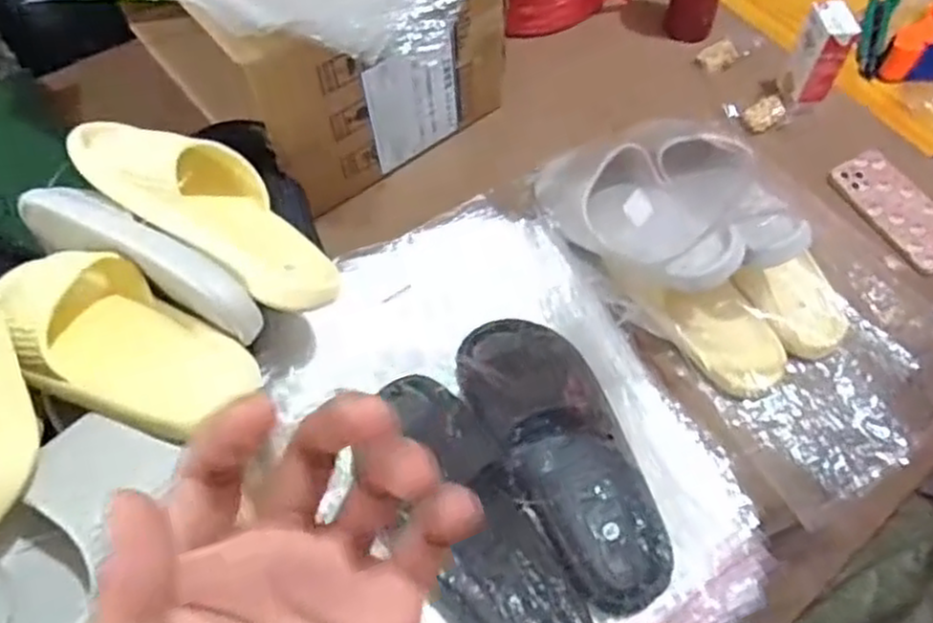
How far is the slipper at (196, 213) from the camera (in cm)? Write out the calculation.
Edges: (83, 122), (335, 298)
Actual size parallel to the image plane: about 26.2 cm
Apparent size = sqrt((335 - 83)^2 + (298 - 122)^2) = 307 px
Focal length: about 750 px
Depth = focal length * actual size / apparent size = 750 * 26.2 / 307 = 64.0 cm
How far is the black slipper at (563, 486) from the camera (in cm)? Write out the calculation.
Edges: (491, 321), (650, 604)
Actual size parallel to the image plane: about 27.1 cm
Apparent size = sqrt((650 - 491)^2 + (604 - 321)^2) = 325 px
Depth = focal length * actual size / apparent size = 750 * 27.1 / 325 = 62.5 cm
